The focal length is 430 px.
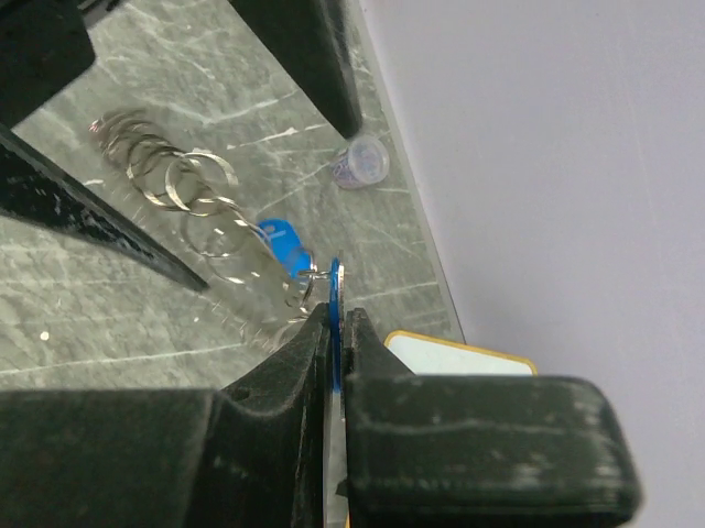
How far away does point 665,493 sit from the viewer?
55.0 centimetres

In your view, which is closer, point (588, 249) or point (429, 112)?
point (588, 249)

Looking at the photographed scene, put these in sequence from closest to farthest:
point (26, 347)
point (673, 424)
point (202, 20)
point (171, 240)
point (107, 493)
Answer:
point (107, 493), point (26, 347), point (171, 240), point (202, 20), point (673, 424)

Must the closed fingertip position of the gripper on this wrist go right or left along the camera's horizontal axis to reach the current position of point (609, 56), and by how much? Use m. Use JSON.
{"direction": "right", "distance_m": 0.253}

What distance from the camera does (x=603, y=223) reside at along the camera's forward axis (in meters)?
0.497

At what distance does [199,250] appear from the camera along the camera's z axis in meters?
0.462

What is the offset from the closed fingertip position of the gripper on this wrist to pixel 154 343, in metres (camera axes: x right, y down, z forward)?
(-0.203, 0.066, 0.281)

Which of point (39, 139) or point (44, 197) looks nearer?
point (44, 197)

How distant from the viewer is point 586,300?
21.53 inches

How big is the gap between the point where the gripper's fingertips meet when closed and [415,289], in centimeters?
51.3

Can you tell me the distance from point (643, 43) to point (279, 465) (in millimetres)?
506

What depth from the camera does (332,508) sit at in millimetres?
90

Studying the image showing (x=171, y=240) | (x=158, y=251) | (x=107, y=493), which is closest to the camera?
(x=107, y=493)

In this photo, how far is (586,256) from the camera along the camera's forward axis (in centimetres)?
52.6

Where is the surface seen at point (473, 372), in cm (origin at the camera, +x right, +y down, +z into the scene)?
(15.0, 14.9, 57.9)

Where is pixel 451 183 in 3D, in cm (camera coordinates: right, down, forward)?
(13.3, -11.5, 63.8)

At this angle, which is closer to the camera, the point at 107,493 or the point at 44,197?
the point at 107,493

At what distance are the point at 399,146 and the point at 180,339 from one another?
408mm

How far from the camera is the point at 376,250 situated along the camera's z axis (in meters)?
0.610

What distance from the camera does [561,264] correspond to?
555mm

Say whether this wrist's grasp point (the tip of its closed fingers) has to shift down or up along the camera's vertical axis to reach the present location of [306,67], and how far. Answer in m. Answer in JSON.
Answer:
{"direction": "up", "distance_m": 0.087}

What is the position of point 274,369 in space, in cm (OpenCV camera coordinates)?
(-1.7, 2.2, 8.8)

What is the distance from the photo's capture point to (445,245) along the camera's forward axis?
2.272 feet

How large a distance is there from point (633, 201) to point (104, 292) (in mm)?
549

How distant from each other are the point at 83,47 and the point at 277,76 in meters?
0.425

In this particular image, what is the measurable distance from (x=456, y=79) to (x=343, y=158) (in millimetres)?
186

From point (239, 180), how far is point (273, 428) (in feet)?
1.572
